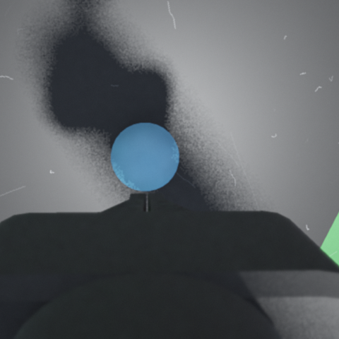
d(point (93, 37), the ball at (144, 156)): 11.1 centimeters
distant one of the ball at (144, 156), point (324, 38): Point (324, 38)
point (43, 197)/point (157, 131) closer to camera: Point (157, 131)
